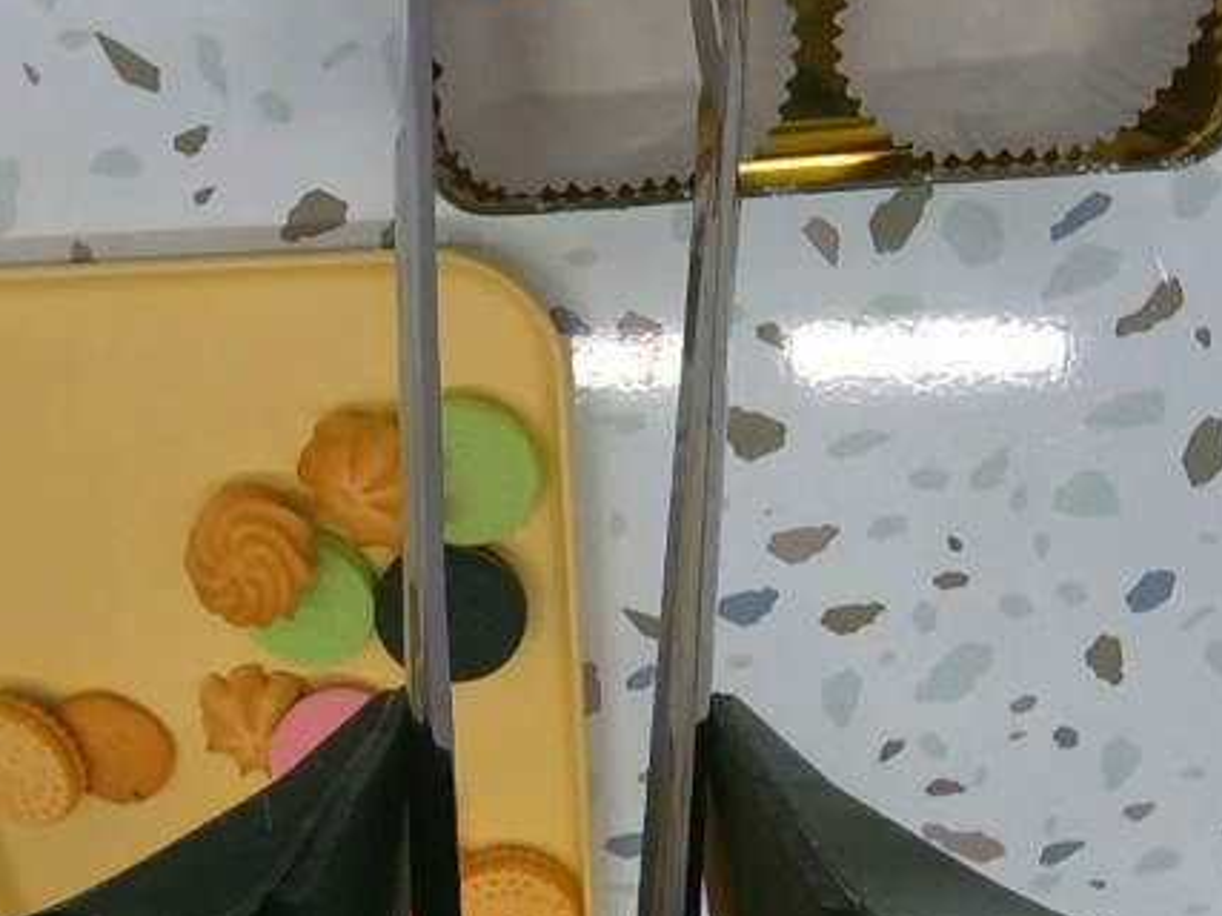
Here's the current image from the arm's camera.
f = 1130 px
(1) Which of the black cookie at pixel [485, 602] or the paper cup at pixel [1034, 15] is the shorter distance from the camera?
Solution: The paper cup.
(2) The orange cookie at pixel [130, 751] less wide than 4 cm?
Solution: Yes.
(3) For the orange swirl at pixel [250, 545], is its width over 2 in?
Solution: No.
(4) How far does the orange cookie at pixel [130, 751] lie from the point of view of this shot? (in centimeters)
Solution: 37 cm.
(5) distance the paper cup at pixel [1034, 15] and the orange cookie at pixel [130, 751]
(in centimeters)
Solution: 34 cm.
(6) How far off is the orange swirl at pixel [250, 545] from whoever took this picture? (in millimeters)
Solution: 322 mm.
